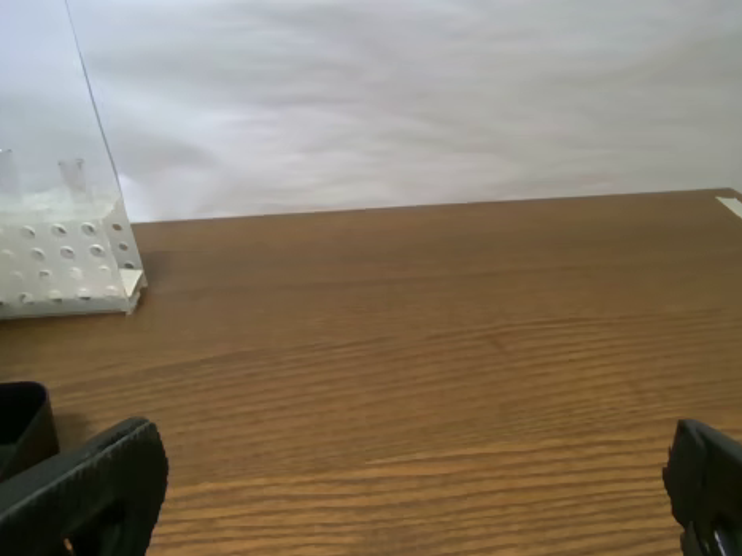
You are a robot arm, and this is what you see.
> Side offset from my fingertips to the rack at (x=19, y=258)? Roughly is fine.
33 cm to the left.
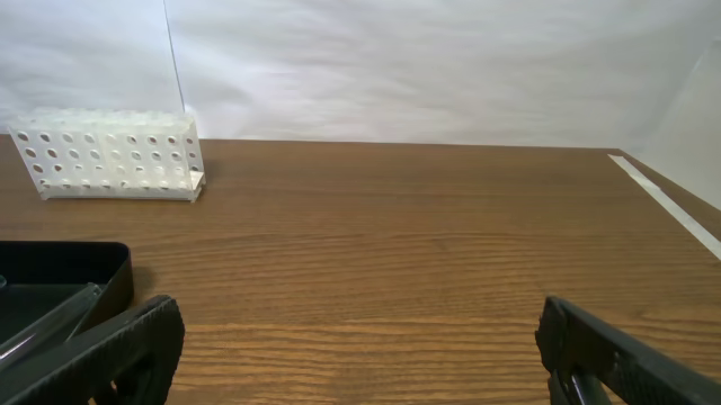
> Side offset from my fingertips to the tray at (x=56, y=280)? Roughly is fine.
27 cm to the left.
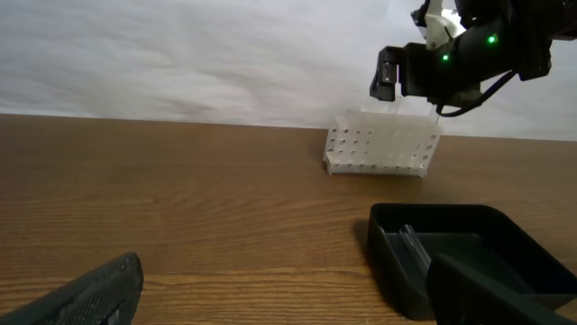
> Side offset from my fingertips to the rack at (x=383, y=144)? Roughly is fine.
16 cm to the right.
